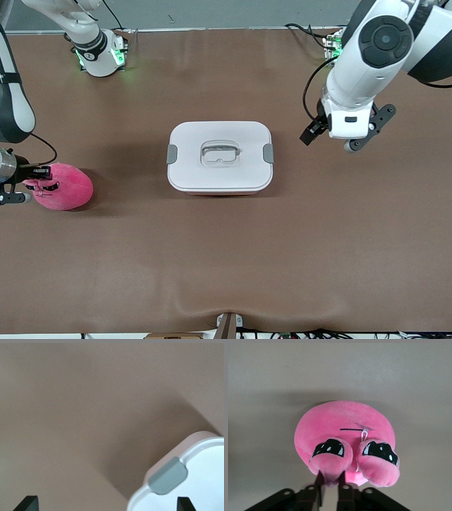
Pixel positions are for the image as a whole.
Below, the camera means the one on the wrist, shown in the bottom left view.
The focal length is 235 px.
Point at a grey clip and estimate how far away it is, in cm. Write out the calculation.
Pixel: (166, 475)
Edge pixels: (151, 490), (183, 465)
Span in the image = √((183 - 151)² + (490 - 465)²) = 41 px
Real span ≈ 6.5 cm
Depth = focal length × real span / span in the image = 235 × 6.5 / 41 = 37.3 cm
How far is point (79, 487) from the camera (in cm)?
57.1
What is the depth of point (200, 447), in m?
0.353
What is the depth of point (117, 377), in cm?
49.7
